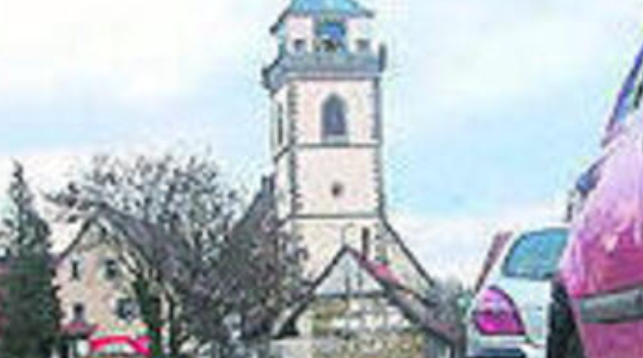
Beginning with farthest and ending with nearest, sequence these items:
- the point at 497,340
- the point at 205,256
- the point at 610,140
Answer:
the point at 205,256 → the point at 497,340 → the point at 610,140

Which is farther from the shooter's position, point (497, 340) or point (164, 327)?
point (164, 327)

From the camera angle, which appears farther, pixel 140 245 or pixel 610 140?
pixel 140 245

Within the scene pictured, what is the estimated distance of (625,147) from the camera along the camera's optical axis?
19.7ft

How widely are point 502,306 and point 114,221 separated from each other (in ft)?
181

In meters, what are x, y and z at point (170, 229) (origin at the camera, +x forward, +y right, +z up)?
(67.97, -4.97, -1.65)

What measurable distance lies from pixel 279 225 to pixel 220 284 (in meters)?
7.64

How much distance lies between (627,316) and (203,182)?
6210 centimetres

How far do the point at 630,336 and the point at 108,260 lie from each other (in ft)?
244

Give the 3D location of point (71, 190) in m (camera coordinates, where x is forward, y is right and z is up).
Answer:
(67.64, -8.15, -0.37)

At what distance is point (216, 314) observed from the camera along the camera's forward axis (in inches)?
2728

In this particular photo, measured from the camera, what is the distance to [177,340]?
2812 inches

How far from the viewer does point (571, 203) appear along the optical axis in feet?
24.3

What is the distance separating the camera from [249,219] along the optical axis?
69866 millimetres

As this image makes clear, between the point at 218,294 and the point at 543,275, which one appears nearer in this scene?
the point at 543,275

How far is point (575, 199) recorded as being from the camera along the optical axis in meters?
7.10

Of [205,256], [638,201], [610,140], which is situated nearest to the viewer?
[638,201]

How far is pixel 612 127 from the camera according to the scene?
6.92 m

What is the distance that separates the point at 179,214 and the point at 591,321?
204ft

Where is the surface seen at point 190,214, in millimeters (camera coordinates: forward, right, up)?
(67784, -4287, -1157)

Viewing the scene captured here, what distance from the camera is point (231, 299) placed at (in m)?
68.6

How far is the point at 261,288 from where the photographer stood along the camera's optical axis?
69.2 m

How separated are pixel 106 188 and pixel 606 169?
61.8m
